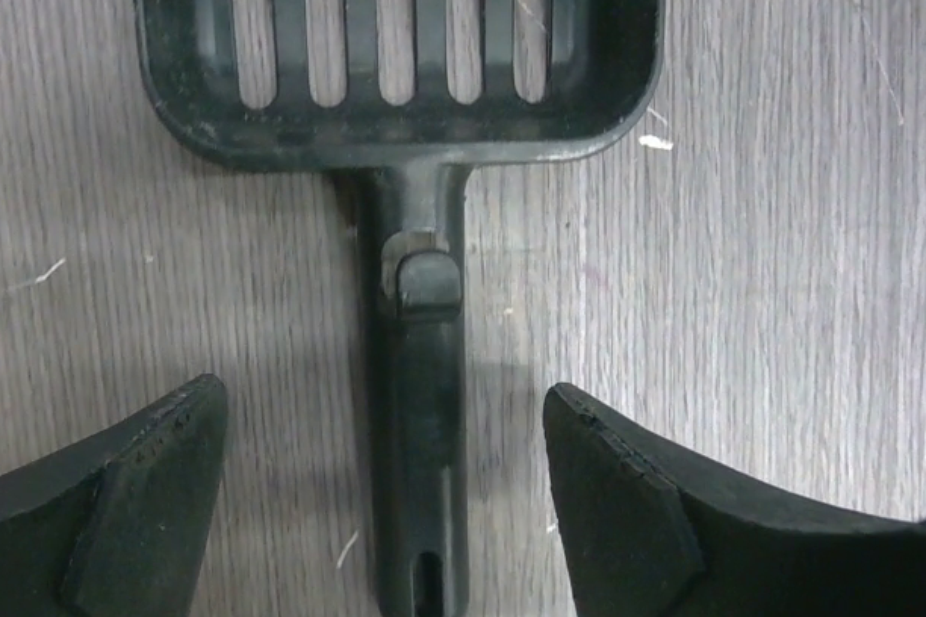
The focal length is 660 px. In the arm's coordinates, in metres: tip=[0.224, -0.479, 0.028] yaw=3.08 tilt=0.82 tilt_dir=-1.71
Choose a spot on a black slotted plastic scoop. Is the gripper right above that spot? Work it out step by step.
Black slotted plastic scoop: at (401, 150)
Spot straight below the gripper: (384, 390)
Error right in the picture ≈ 0.003 m
Error up in the picture ≈ 0.051 m
Picture right, in the arm's axes = (cos(yaw), sin(yaw)) = (cos(3.08), sin(3.08)) = (-0.998, 0.062)
Picture up, in the arm's axes = (-sin(yaw), cos(yaw)) = (-0.062, -0.998)
Move = error right × picture right + error up × picture up = 0.003 × (-0.998, 0.062) + 0.051 × (-0.062, -0.998) = (-0.006, -0.051) m
New position = tip + move = (0.224, -0.479) + (-0.006, -0.051) = (0.218, -0.530) m
Distance to move = √((-0.006)² + (-0.051)²) = 0.051 m
Lined up (within 0.02 m)? 0.051 ≥ 0.02, so no
